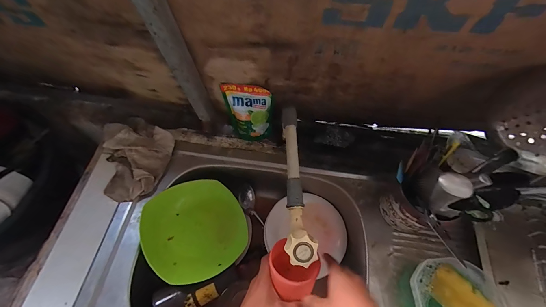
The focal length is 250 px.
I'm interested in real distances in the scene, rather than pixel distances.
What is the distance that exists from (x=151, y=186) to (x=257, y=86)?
333 mm

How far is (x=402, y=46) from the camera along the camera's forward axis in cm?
39.4

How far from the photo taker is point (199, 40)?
0.437 m

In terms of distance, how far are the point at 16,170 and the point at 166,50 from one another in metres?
0.486

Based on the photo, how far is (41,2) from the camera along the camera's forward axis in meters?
0.415

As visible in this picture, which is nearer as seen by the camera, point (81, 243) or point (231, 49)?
point (231, 49)

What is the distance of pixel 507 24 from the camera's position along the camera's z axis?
340 mm

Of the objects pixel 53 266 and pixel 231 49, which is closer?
pixel 231 49

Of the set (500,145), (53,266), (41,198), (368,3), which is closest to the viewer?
(368,3)

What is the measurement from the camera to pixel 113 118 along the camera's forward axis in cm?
67.6

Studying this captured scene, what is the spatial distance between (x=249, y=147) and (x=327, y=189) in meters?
0.232

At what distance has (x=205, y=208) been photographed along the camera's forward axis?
24.09 inches

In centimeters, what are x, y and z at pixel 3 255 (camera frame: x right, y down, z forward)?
(-69.0, 26.0, 65.1)

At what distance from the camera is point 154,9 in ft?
1.137

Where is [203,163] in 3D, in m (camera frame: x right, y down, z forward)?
(-0.173, 0.024, 0.631)

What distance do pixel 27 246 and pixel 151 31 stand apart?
0.709 metres

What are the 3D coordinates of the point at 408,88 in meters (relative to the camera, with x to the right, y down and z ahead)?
(0.259, -0.124, 0.486)

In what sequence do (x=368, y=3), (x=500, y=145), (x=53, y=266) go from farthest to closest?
(x=53, y=266), (x=500, y=145), (x=368, y=3)

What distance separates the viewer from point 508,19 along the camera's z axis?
1.099 feet

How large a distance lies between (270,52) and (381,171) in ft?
1.225

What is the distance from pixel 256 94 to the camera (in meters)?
0.547

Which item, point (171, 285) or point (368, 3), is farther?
point (171, 285)

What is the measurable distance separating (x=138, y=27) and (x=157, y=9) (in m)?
0.109
